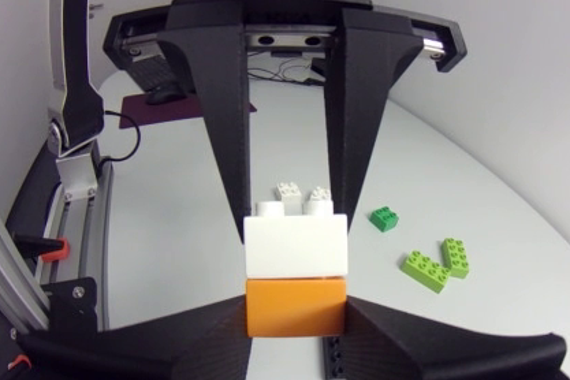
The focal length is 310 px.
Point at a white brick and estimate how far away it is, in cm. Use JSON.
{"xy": [293, 243], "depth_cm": 9.4}
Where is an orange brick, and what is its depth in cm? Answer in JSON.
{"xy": [293, 305], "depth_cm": 9.3}
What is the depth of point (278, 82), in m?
0.99
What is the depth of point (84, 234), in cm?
31.8
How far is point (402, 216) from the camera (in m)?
0.50
